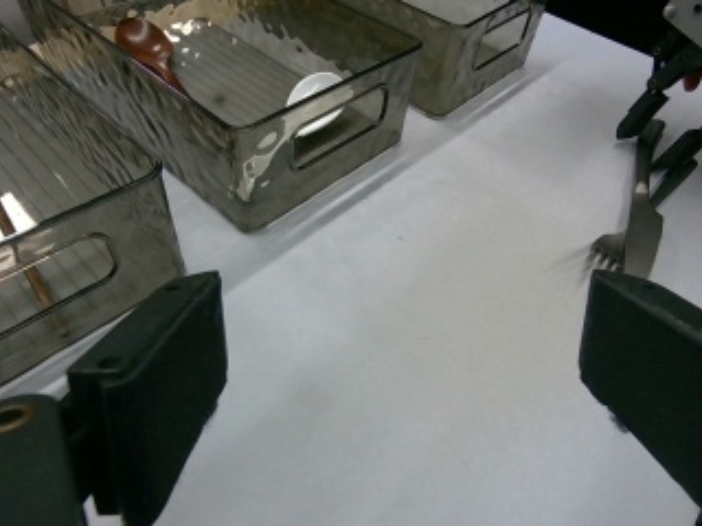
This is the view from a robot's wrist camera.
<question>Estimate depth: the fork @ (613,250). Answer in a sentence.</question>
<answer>It's about 0.303 m away.</answer>
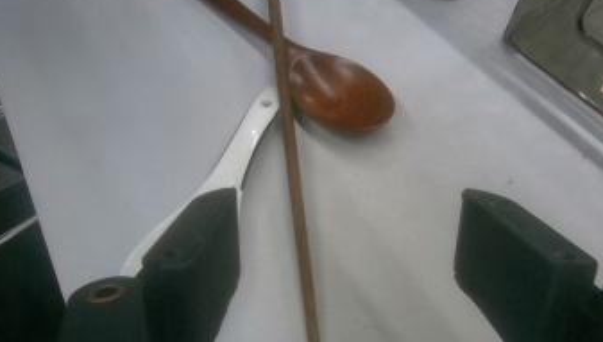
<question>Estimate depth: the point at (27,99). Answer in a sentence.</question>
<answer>It's about 0.235 m away.</answer>
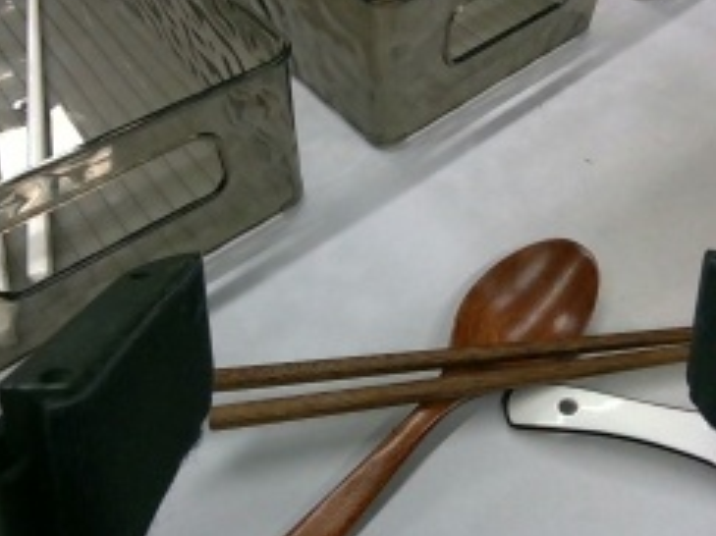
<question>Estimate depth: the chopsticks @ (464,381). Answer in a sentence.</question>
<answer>It's about 0.209 m away.</answer>
